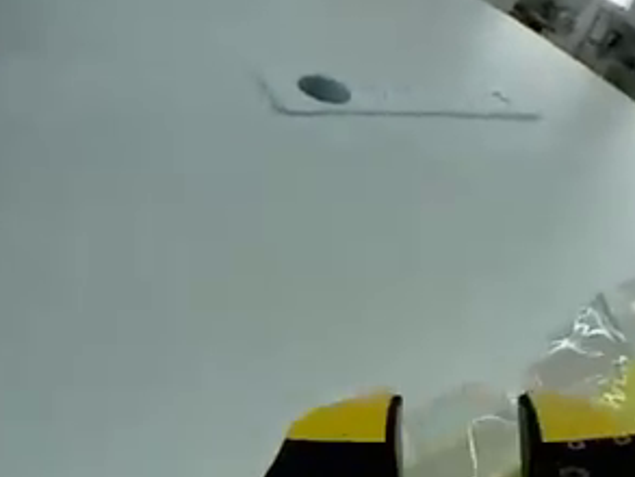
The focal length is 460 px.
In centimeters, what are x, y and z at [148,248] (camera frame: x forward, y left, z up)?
(18.7, 7.3, -0.6)

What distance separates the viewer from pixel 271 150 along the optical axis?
259 millimetres

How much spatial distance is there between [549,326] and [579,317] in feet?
0.083

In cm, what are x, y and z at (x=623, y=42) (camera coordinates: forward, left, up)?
(371.8, -312.8, 207.8)

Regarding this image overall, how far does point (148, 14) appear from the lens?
0.356 m

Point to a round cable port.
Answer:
[321, 89]

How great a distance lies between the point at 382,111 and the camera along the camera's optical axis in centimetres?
33.2

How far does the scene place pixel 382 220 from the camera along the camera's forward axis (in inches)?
9.43

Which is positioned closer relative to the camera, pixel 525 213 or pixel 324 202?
pixel 324 202

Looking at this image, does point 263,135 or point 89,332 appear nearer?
point 89,332

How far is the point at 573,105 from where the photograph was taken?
0.514 meters

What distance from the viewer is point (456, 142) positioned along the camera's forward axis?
332 mm

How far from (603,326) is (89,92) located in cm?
33.1

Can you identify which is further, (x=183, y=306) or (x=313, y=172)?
(x=313, y=172)

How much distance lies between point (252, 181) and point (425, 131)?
0.512 feet

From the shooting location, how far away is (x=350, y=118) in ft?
1.029

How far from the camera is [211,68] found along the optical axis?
0.312 meters

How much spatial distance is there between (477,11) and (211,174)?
786 mm
